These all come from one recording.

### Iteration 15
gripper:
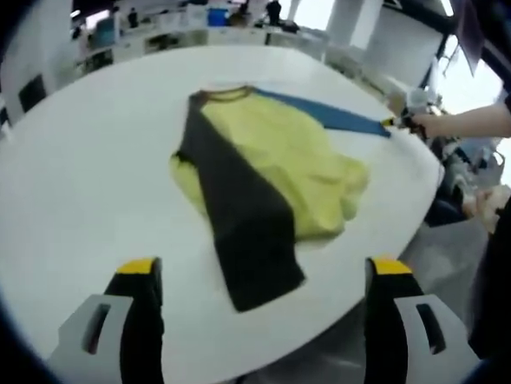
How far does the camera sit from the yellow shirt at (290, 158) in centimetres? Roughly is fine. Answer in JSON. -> {"answer_cm": 29}
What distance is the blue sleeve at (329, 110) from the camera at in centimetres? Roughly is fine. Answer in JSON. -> {"answer_cm": 45}
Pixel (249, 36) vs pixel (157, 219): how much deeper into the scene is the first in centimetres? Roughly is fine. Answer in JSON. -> {"answer_cm": 153}

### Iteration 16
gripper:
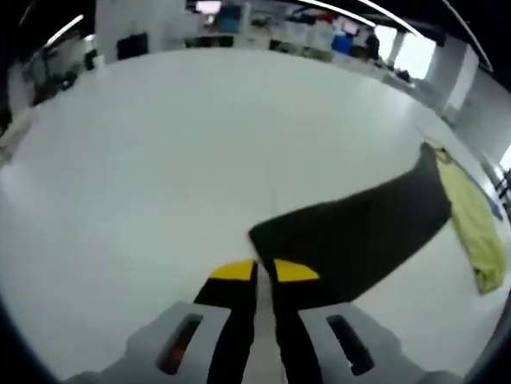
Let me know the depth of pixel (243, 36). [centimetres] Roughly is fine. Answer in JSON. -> {"answer_cm": 148}
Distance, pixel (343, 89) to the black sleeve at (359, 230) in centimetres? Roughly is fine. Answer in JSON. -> {"answer_cm": 45}

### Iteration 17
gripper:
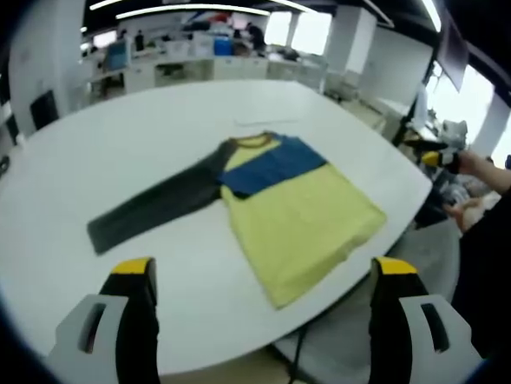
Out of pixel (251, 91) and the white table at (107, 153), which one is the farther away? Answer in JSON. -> {"answer": "pixel (251, 91)"}
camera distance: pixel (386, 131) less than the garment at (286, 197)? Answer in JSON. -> {"answer": false}
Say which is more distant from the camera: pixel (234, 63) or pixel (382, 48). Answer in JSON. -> {"answer": "pixel (382, 48)"}

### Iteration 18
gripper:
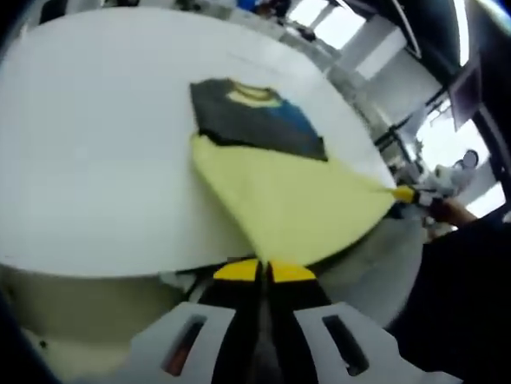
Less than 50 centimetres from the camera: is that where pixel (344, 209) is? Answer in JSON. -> {"answer": true}
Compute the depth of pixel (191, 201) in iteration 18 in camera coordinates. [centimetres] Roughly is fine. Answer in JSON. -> {"answer_cm": 23}
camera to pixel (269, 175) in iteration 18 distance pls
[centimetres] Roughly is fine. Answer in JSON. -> {"answer_cm": 23}
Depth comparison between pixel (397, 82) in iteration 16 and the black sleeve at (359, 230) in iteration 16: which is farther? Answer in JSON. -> {"answer": "pixel (397, 82) in iteration 16"}
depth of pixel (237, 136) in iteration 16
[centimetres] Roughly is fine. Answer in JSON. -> {"answer_cm": 21}
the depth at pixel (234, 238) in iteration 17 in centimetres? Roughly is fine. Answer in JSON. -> {"answer_cm": 33}
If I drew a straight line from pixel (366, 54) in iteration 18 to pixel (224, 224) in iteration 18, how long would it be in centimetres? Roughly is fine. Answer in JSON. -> {"answer_cm": 478}
